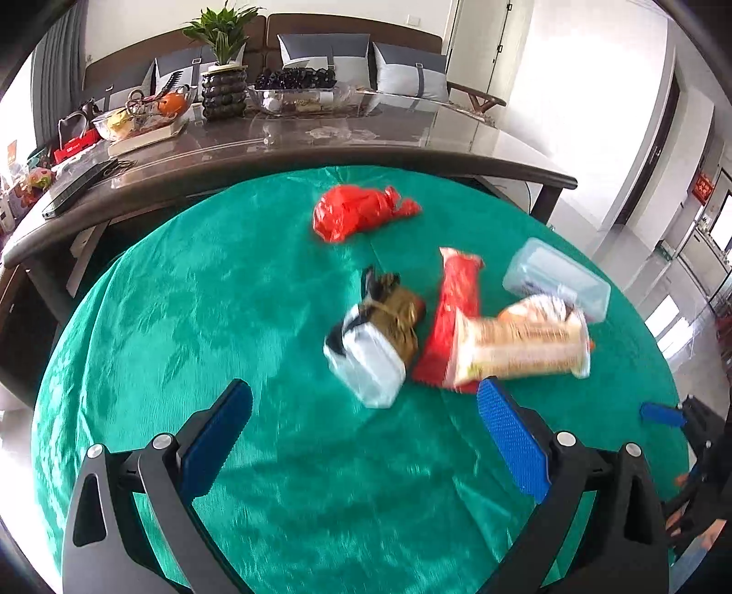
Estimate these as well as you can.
**Which lies at the greater depth: the red plastic bag seen at <357, 212> or the long dark table seen at <320, 146>?**
long dark table

**Can you estimate how far the long dark table seen at <320, 146> is from the green tablecloth seen at <206, 320>? (Unit: metres) Roughly is fine. Just the number.**
0.28

**Compare the depth of the potted plant seen at <224, 87> and the spot at pixel <412, 308>. Which is farther?**
potted plant seen at <224, 87>

**Estimate how far the red plastic bag seen at <357, 212> lies from the beige snack pack seen at <522, 344> in the physical scene. (Unit: metres) Roughly is fine. Just the number.**
0.17

**Between the green tablecloth seen at <206, 320> and the beige snack pack seen at <522, 344>, which is nearer the lens?**
beige snack pack

**What's the distance from my viewpoint to the spot at pixel <446, 359>? (Unit: metres) Roughly is fine. Just the number.**
0.16

